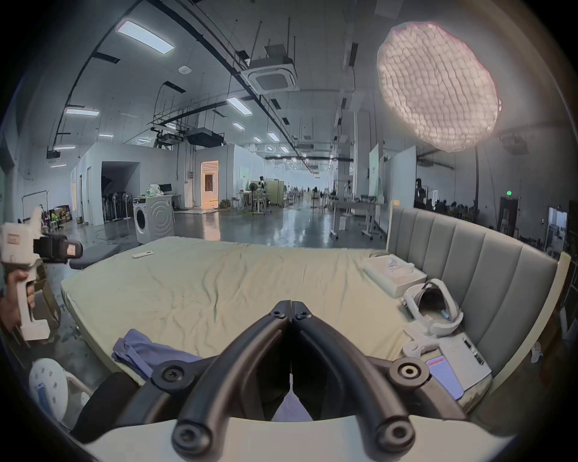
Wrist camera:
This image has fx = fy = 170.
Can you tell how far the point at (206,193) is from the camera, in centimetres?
Close to 708.4 centimetres.
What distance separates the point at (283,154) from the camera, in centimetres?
It's about 687.9 centimetres away.
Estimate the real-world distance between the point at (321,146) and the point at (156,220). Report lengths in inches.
It comes to 263.6 inches.
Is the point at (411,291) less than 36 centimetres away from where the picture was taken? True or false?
false
